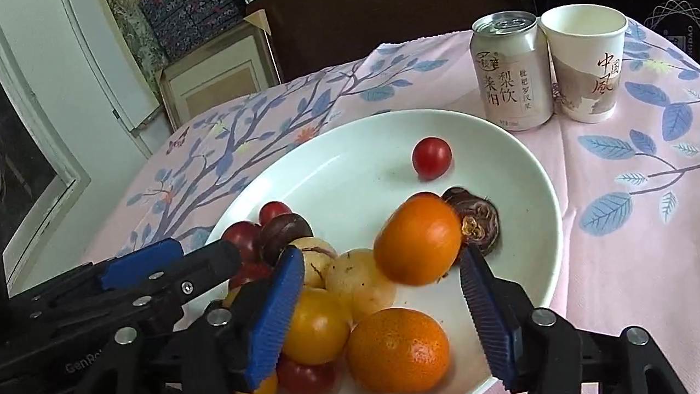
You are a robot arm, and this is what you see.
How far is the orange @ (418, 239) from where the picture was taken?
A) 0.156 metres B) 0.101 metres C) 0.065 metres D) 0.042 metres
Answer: A
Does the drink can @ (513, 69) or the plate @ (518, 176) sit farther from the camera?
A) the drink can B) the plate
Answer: A
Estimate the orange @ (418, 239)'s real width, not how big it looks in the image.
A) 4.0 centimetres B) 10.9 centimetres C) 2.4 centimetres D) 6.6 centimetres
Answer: A
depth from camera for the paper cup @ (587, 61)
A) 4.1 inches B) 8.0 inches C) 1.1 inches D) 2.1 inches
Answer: B
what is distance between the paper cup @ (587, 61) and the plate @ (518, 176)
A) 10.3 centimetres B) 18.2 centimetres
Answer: A
